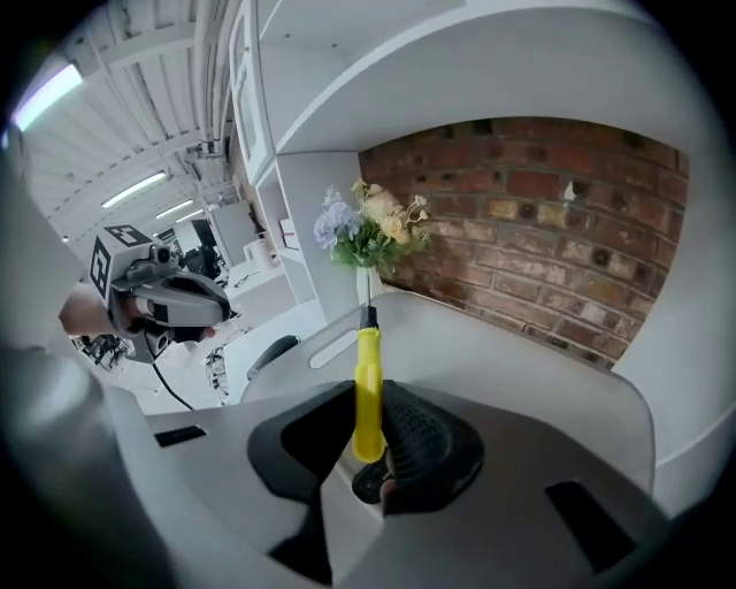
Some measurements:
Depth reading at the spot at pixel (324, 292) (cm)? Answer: 47.4 cm
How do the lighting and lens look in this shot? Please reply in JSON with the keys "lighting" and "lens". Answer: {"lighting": "bright indoor light, with ceiling strip lights in view", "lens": "wide fisheye view with dark corners"}
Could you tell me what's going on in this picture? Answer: A gripper holds a yellow-handled tool in front of white shelving with a vase of flowers and a brick-patterned back, while a hand holds another device to the left in a workshop-like room.
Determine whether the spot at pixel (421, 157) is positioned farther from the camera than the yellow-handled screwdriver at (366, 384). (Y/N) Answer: Y
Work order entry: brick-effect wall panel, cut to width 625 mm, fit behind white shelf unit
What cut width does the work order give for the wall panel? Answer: 625 mm
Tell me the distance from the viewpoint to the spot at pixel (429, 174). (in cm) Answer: 37.1 cm
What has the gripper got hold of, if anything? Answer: A yellow-handled screwdriver
